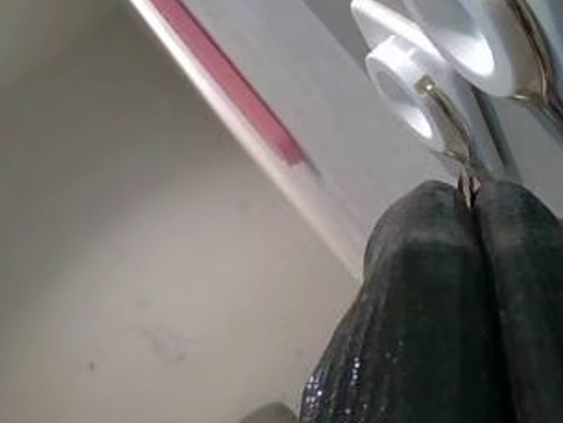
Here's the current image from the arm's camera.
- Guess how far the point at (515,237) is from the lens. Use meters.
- 0.077 meters.
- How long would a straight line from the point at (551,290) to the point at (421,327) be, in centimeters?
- 1.4 centimeters.
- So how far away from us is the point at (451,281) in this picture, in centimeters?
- 6.8 centimeters.
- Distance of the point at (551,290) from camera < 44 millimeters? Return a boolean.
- False
